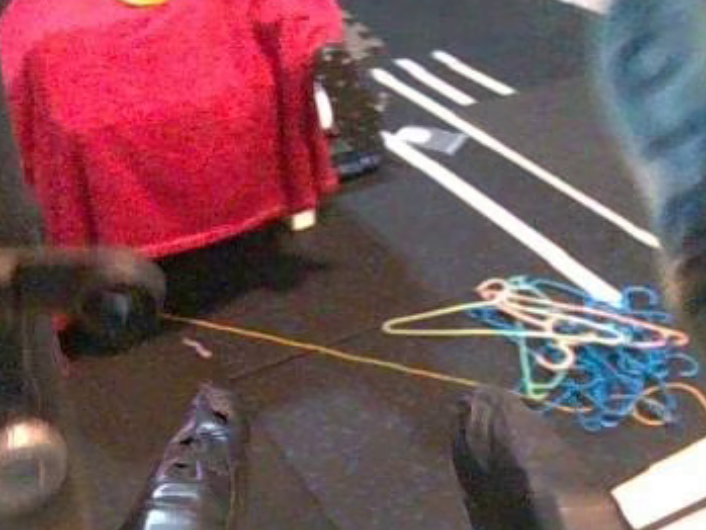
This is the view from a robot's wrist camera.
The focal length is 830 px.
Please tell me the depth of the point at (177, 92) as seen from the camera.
Around 109.8 cm
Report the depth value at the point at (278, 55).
Around 113.9 cm
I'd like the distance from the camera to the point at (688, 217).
Around 29.8 cm
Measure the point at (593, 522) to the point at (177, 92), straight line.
Around 108.4 cm
